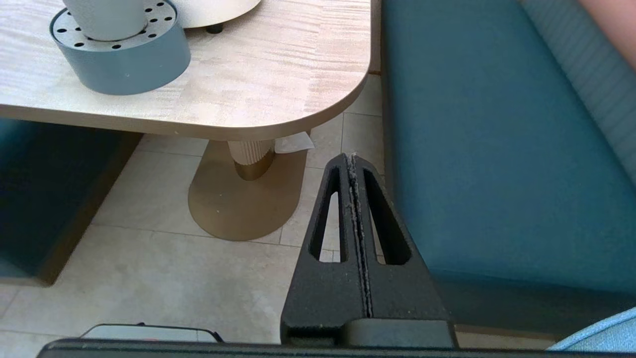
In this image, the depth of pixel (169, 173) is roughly 1109 millimeters.
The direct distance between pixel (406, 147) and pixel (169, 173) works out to 823 millimeters.
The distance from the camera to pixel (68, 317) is 835 millimeters.
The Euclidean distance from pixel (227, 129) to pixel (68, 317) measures 879 millimeters.
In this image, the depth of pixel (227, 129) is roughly 310 millimeters.
